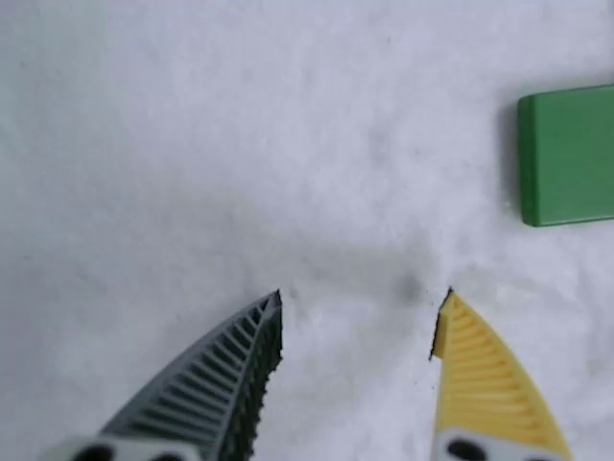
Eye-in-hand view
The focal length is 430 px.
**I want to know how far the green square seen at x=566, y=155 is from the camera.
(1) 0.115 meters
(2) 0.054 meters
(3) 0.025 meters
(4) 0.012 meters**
(1)

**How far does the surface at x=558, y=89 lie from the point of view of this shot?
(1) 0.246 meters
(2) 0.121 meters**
(2)

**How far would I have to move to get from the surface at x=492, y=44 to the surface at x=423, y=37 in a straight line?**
0.019 meters

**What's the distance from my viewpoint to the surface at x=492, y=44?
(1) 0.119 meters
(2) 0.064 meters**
(1)

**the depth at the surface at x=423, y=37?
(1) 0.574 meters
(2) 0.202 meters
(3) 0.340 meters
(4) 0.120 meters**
(4)

